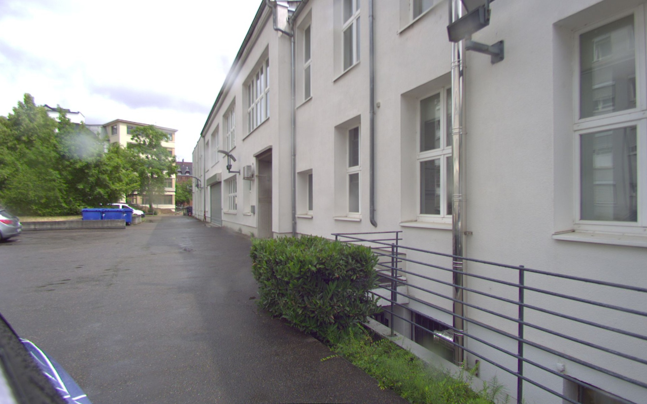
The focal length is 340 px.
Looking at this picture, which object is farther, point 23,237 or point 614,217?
point 23,237

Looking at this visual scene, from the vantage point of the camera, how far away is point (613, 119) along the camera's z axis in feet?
12.2

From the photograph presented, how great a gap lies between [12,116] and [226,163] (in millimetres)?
36055

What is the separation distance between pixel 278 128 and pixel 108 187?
24.7 meters

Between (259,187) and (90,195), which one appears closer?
(259,187)

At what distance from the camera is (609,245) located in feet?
11.2

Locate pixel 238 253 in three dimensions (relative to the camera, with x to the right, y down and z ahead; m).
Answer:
(-2.46, 1.58, 10.33)

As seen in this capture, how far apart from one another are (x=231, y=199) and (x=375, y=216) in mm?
16558

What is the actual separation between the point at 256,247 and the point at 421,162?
6.72m

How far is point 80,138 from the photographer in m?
26.8

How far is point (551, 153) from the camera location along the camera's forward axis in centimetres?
391

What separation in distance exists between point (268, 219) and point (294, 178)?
137 inches

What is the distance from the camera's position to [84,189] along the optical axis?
26.9 meters

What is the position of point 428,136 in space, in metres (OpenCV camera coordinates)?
(2.33, -1.33, 7.11)

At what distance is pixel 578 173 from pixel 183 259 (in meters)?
8.93

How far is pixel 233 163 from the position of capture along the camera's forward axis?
1910cm

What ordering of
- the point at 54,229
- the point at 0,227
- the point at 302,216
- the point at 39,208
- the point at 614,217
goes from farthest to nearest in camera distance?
the point at 39,208 → the point at 54,229 → the point at 0,227 → the point at 302,216 → the point at 614,217

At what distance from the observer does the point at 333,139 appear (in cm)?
900

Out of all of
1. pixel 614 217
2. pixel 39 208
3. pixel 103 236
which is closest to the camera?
pixel 614 217

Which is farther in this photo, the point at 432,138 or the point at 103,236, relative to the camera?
the point at 103,236

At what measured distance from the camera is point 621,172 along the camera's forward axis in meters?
4.09

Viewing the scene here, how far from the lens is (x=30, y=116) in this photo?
1533 inches

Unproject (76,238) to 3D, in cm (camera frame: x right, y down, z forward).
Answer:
(-1193, 179, 1660)
